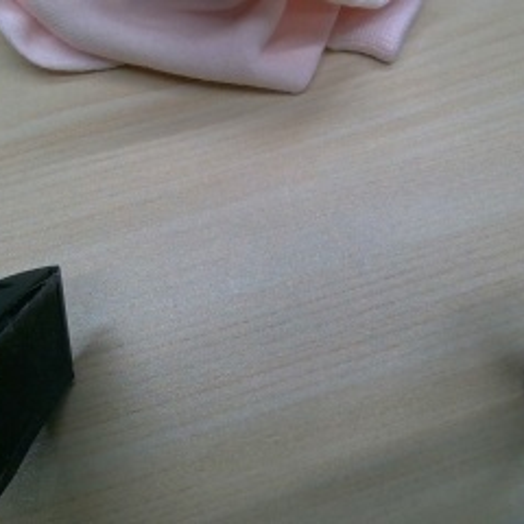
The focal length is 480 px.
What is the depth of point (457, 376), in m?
0.097
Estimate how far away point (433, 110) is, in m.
0.128
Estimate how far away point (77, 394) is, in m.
0.099
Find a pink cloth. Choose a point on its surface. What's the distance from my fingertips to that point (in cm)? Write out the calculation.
Where the fingertips would meet: at (296, 293), depth ≈ 11.4 cm
Pink cloth: at (219, 33), depth ≈ 12.4 cm
Forward = object depth − fingertip depth = 12.4 − 11.4 = 1.0 cm
Right of the fingertips ≈ -1.9 cm
Down from the fingertips ≈ -6.8 cm
Straight-line distance = √(forward² + right² + down²) = √(1.0² + (-1.9)² + (-6.8)²) = 7.1 cm
